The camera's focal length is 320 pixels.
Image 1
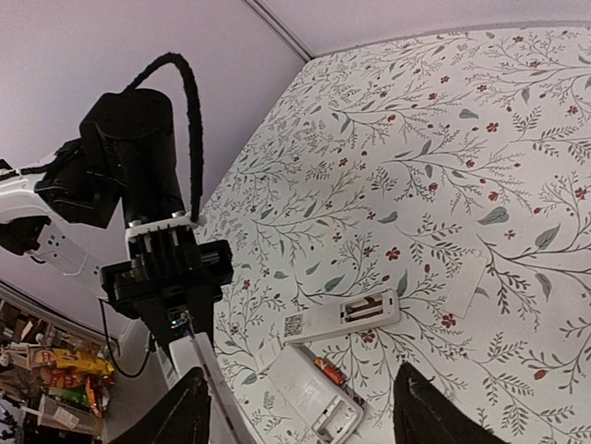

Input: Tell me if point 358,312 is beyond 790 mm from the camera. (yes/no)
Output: no
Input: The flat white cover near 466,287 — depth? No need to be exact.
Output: I'd estimate 265 mm.
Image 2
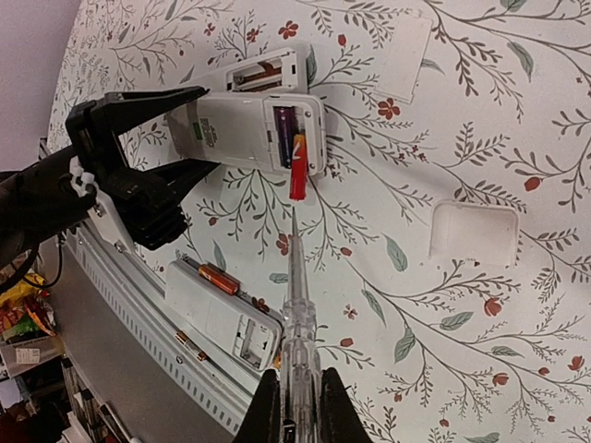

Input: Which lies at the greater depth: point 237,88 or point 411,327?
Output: Probably point 237,88.
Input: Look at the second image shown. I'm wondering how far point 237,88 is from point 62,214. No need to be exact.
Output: They're about 161 mm apart.
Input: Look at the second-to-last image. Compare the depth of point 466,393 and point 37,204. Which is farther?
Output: Point 37,204 lies farther out.
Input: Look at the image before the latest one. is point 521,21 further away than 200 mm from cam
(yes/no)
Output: yes
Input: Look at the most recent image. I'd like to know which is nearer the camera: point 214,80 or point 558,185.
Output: Point 558,185.
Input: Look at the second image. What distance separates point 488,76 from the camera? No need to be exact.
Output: I'd estimate 153 mm.
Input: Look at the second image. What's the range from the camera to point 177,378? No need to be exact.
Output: 338 mm, roughly.
